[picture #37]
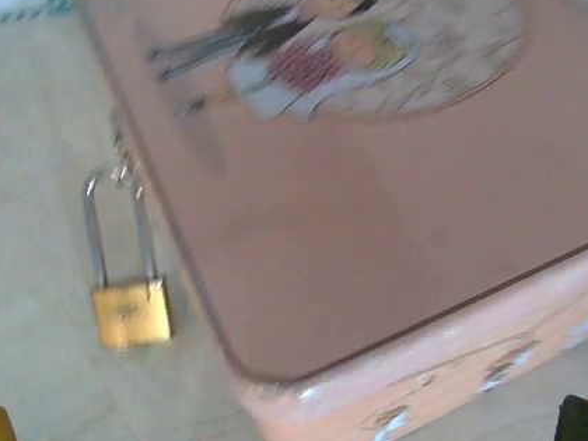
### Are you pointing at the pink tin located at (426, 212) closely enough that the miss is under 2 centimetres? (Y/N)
N

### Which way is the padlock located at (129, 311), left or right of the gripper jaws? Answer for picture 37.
left

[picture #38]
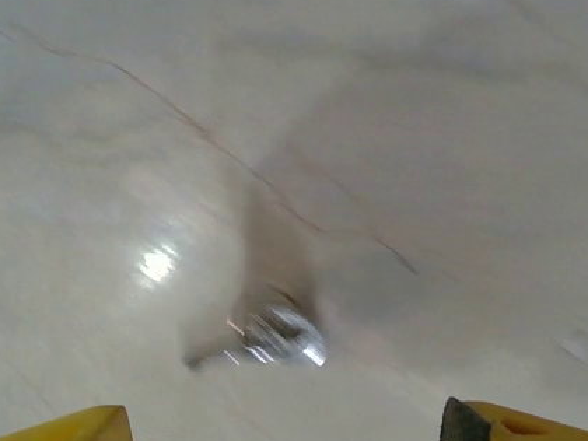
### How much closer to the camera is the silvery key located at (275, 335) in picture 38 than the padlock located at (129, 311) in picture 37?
9.8 centimetres

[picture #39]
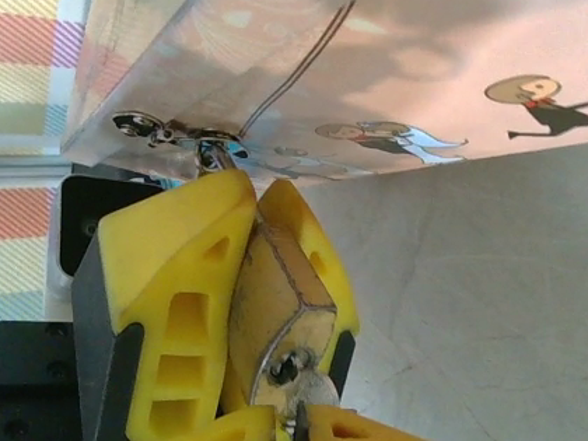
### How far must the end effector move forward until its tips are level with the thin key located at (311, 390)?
1.6 centimetres

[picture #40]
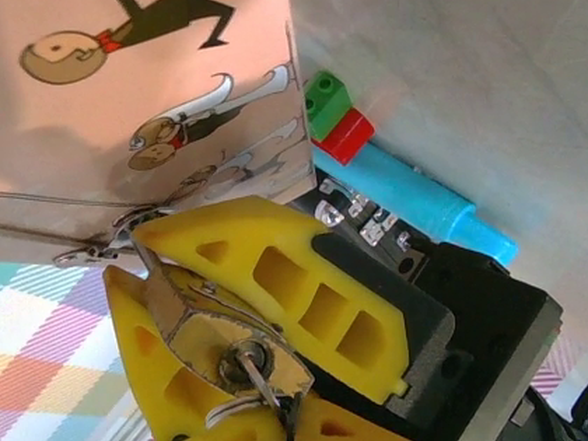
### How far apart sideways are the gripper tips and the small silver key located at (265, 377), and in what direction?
left 0.4 centimetres

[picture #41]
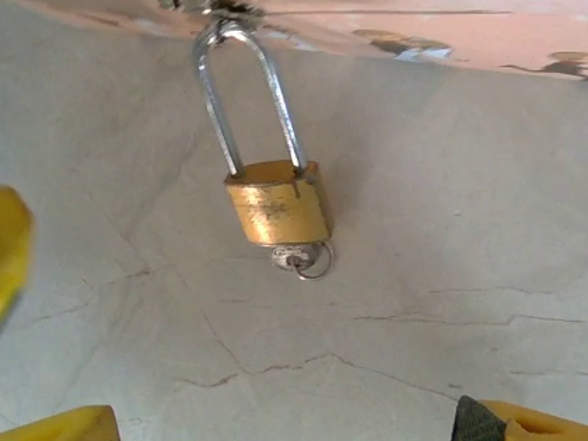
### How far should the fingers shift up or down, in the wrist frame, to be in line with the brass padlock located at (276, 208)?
up 0.3 centimetres

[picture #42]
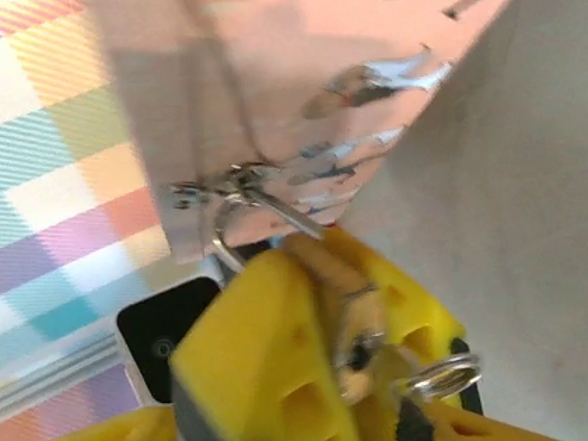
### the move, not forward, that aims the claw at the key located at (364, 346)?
right 1.6 centimetres; up 0.1 centimetres

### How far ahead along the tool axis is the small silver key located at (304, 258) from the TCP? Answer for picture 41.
10.1 centimetres

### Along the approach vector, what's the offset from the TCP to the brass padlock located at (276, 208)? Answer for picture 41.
8.7 centimetres

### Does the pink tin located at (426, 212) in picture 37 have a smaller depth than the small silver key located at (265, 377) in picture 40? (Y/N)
N

